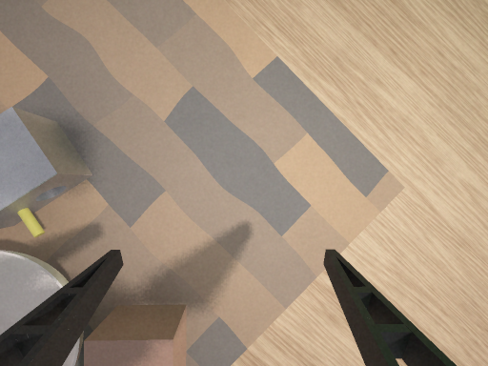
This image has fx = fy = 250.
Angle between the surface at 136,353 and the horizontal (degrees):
0
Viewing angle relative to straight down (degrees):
2
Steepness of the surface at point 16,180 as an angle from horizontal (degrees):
0
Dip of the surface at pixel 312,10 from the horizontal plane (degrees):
0
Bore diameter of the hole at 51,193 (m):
0.020
